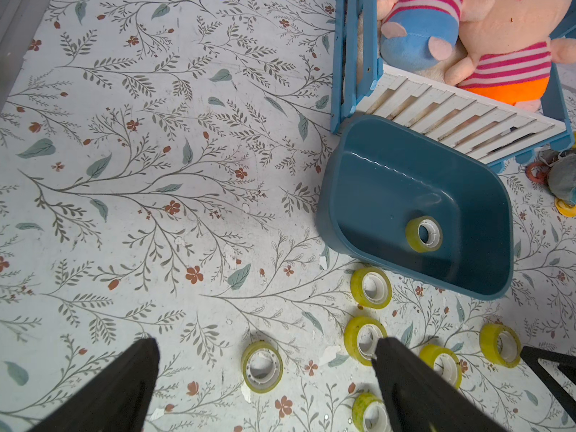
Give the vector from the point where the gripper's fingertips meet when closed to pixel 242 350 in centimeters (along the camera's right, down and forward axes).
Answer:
(-4.4, 8.7, 16.5)

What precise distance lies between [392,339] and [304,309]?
0.680ft

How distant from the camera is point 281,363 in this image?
254mm

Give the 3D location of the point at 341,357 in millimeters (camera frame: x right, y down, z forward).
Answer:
(62, 156, 290)

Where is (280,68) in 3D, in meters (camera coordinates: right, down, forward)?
(-0.013, -0.200, 0.349)

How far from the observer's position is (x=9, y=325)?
0.21 metres

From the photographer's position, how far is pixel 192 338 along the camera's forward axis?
0.25 meters

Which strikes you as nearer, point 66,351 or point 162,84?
point 66,351

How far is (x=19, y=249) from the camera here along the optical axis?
22.1 centimetres

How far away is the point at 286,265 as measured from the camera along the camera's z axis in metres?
0.29

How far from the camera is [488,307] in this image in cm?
36.8

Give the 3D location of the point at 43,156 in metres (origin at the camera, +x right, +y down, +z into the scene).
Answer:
(-0.263, -0.060, 0.243)

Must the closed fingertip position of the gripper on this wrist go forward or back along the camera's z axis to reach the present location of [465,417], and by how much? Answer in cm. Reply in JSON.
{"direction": "back", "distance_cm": 3.5}

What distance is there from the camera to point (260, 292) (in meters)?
0.28

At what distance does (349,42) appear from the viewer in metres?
0.34

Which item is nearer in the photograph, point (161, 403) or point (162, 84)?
point (161, 403)

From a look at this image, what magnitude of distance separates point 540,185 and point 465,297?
25.6 cm

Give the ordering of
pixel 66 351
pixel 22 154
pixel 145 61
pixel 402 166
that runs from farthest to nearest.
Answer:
pixel 402 166 → pixel 145 61 → pixel 22 154 → pixel 66 351

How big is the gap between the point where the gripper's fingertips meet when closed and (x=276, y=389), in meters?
0.21

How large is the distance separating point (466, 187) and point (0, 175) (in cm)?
57.0

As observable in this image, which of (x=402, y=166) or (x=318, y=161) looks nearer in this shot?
(x=318, y=161)

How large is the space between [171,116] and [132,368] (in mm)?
286

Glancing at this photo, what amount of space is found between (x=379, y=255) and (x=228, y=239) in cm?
20.3

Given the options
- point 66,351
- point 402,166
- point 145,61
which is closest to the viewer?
point 66,351

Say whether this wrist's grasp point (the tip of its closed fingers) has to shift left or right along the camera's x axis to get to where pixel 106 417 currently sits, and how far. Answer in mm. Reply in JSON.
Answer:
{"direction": "left", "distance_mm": 42}

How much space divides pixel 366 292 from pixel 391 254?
6.5 cm

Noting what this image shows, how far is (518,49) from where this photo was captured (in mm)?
319
